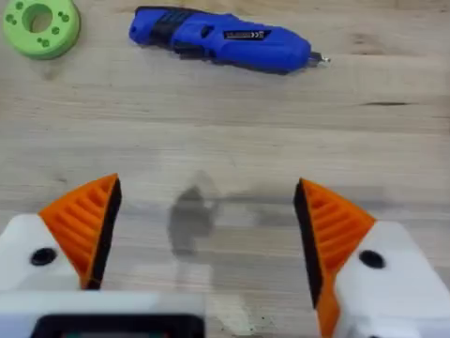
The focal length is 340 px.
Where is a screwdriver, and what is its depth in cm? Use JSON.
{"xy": [205, 36], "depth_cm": 37.7}
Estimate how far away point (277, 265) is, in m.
0.38
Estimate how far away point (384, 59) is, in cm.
40.1
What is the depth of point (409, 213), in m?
0.38
